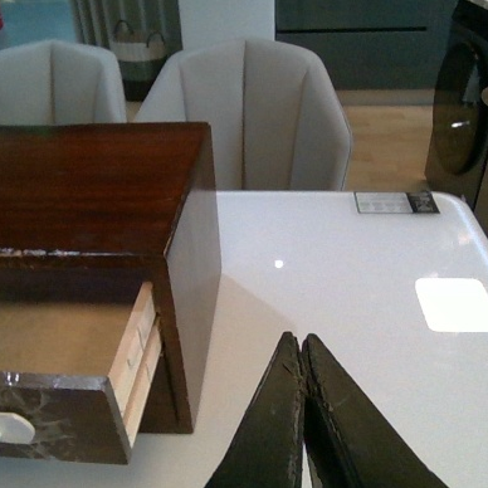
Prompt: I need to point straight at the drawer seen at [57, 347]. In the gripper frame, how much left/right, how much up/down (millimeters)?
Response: left 170 mm and down 209 mm

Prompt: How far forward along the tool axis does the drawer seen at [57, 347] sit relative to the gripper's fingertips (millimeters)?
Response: around 227 mm

